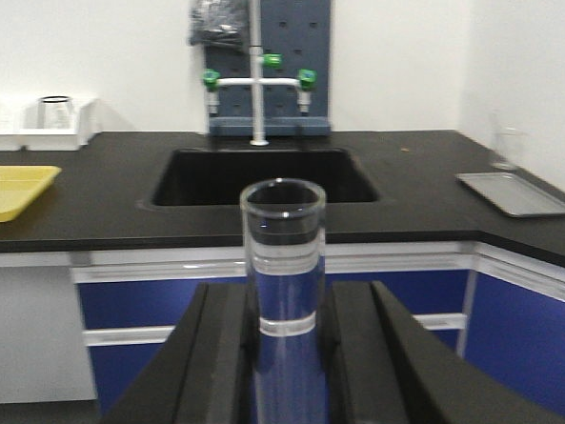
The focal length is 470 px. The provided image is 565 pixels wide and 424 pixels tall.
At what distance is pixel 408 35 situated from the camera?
145.8cm

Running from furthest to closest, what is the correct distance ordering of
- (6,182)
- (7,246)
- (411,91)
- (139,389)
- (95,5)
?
(411,91), (95,5), (6,182), (7,246), (139,389)

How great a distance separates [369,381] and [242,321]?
29 millimetres

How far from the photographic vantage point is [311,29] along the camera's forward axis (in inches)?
55.16

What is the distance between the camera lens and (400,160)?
1.275m

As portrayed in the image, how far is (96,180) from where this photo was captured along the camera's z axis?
1.112 m

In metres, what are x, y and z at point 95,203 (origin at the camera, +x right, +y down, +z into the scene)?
(-0.387, -0.018, 0.987)

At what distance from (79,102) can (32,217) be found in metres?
0.646

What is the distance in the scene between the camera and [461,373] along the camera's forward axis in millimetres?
80

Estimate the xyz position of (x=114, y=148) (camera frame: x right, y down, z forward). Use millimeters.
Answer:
(-479, -183, 1350)

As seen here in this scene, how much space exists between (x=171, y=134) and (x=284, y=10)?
51.4 cm

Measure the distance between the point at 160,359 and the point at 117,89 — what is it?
1508mm

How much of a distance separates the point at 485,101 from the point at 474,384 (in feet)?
4.861

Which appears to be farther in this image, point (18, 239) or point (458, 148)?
point (458, 148)

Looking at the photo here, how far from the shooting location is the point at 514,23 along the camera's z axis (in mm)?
1228

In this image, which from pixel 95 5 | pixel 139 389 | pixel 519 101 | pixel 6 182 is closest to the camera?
pixel 139 389

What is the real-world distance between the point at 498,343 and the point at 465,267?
0.553 feet

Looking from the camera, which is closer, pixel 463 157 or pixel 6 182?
pixel 6 182

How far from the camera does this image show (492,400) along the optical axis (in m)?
0.072

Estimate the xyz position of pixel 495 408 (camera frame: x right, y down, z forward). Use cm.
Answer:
(3.1, 2.9, 7.0)

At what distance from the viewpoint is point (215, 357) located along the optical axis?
91 mm

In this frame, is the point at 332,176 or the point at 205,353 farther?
the point at 332,176

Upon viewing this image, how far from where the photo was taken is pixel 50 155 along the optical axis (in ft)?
4.157
